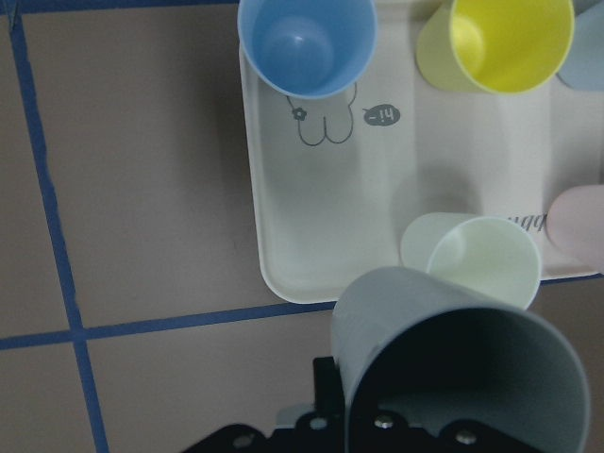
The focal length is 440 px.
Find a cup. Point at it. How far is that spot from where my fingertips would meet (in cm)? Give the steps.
Where the fingertips would meet: at (338, 385), depth ≈ 16.0 cm
Cup: at (485, 46), depth ≈ 31.7 cm
Ahead = object depth - fingertip depth = 31.7 - 16.0 = 15.7 cm
Right of the fingertips ≈ 11.9 cm
Down from the fingertips ≈ -18.9 cm
Distance = sqrt(ahead^2 + right^2 + down^2) = sqrt(15.7^2 + 11.9^2 + (-18.9)^2) = 27.3 cm
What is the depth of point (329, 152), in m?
0.336
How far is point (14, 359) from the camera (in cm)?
34.2
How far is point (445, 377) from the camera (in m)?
0.205
